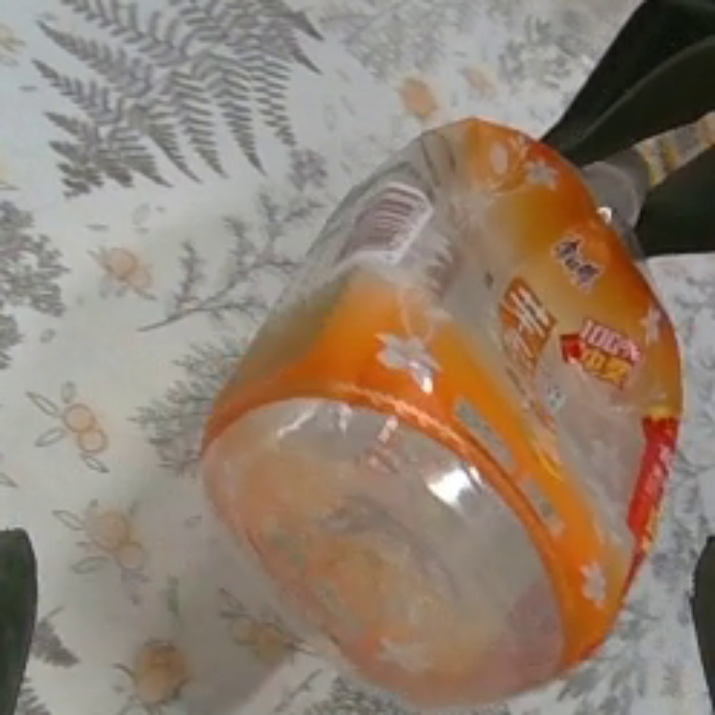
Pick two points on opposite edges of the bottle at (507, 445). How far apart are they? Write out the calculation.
Real size ≈ 11.4 cm
Edges: (280, 303), (651, 536)
Size in pixels = √((651 − 280)² + (536 − 303)²) = 438 px
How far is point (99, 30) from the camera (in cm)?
41.1
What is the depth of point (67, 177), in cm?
37.9
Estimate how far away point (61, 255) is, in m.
0.37
